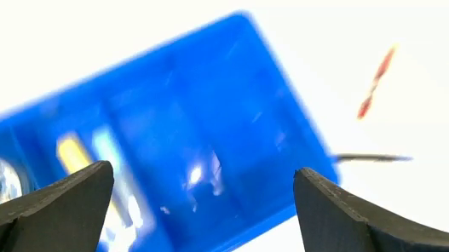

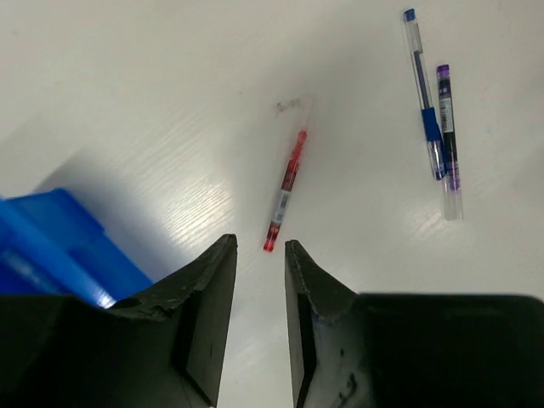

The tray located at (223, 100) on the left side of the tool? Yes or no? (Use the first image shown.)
No
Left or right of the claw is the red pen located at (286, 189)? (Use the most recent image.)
Right
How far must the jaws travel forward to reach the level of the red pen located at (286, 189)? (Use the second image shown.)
121 millimeters
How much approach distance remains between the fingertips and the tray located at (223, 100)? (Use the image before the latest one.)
204 millimeters
